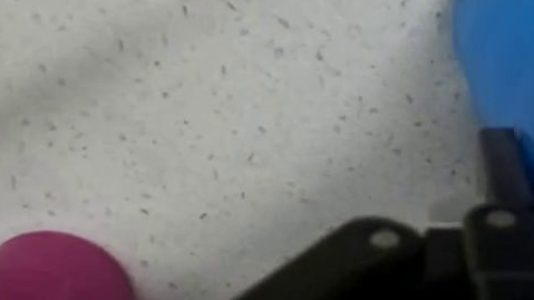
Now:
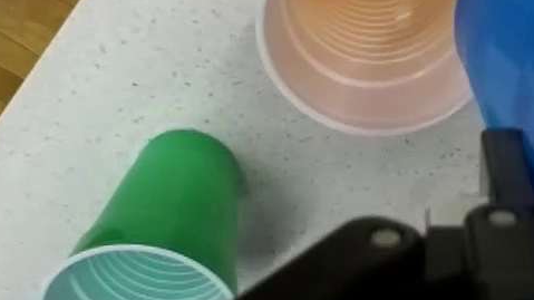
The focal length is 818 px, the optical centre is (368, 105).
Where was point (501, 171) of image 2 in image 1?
on the gripper
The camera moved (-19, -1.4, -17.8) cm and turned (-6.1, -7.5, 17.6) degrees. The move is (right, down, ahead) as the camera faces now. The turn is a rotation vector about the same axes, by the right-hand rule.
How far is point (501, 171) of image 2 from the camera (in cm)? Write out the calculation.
Same point in image 1: it moves with the camera, so can't triangulate
Estimated depth ≈ 14.8 cm
